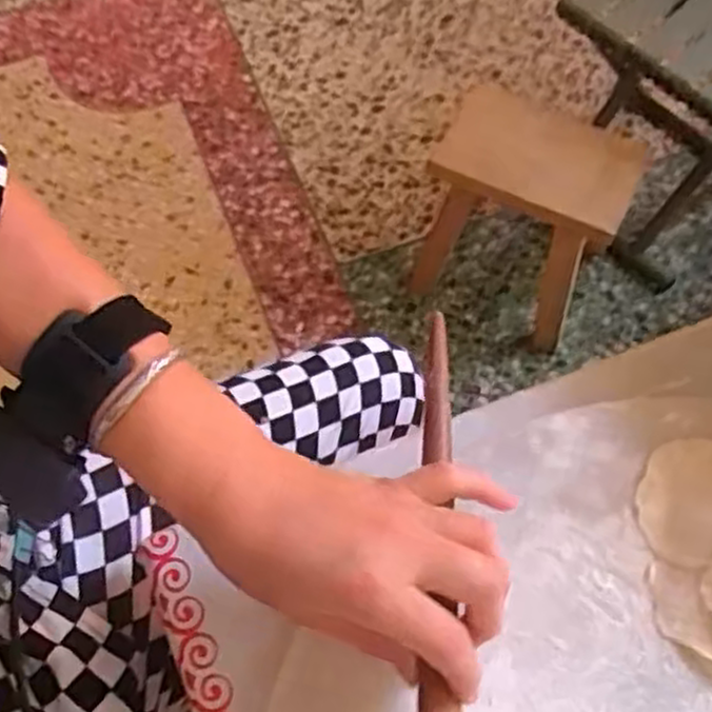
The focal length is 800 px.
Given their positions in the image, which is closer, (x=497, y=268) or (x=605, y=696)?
(x=605, y=696)

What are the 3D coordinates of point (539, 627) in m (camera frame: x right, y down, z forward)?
(0.092, 0.136, 0.389)

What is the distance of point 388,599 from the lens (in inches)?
12.37

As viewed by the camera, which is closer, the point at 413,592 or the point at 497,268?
the point at 413,592

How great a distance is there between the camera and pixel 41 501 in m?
0.336

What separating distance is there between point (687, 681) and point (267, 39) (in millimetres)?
1296

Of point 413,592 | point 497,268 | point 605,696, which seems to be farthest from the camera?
point 497,268

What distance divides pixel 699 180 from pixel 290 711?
44.56 inches

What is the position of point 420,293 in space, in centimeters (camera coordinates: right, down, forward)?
(9.3, -8.6, 119.7)

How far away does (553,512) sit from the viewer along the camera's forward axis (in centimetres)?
41.8

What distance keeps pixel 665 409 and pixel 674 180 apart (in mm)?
988

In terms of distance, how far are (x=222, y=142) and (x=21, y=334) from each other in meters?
1.072

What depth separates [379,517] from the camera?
33.4cm

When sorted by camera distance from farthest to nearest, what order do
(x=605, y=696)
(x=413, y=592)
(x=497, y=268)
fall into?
(x=497, y=268), (x=605, y=696), (x=413, y=592)

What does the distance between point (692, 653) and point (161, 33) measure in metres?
1.359

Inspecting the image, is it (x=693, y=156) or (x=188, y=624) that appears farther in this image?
(x=693, y=156)

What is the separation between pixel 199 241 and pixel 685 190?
740 mm

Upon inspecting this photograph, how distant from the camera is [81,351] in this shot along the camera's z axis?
325 millimetres

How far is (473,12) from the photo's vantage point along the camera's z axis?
4.732 ft

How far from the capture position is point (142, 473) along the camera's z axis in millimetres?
338

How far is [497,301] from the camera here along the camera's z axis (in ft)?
3.910

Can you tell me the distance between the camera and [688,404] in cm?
45.0

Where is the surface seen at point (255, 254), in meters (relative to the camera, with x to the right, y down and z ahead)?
(-0.153, -0.147, 1.239)
